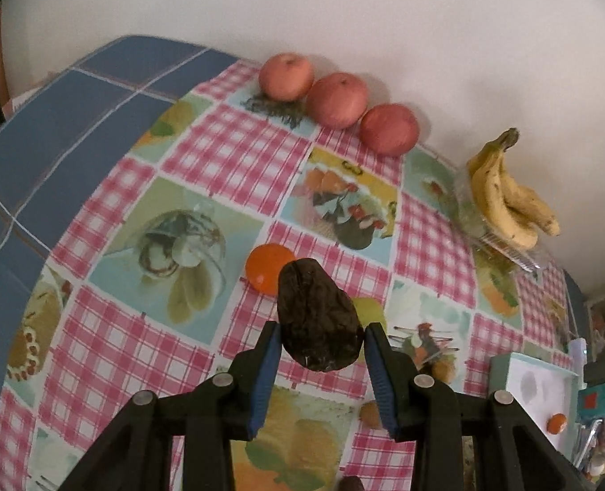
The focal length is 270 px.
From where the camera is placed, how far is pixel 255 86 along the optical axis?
0.329 m

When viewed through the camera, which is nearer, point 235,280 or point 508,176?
point 235,280

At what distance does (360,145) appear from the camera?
339 millimetres

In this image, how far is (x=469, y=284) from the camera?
0.281 m

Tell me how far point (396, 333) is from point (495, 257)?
23.3 cm

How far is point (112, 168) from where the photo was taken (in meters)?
0.212

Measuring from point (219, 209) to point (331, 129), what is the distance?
7.56 inches

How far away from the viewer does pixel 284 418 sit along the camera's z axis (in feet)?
0.558

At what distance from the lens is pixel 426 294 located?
25.5 cm

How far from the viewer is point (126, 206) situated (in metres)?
0.202

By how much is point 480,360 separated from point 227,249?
295mm

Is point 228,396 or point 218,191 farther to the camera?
point 218,191

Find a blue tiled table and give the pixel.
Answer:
(62, 122)

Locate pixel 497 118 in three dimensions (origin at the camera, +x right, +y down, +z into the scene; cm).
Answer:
(29.3, -20.0, 30.5)

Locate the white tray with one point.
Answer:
(538, 397)

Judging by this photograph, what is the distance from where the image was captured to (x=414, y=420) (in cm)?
5.6

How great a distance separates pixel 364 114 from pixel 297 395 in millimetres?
322

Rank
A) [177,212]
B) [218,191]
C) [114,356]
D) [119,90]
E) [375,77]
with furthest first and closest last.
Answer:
1. [375,77]
2. [119,90]
3. [218,191]
4. [177,212]
5. [114,356]

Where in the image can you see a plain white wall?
[360,11]

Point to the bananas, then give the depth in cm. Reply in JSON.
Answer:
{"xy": [511, 193], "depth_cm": 27.9}

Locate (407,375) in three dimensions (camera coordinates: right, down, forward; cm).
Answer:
(3.2, 4.0, 7.2)
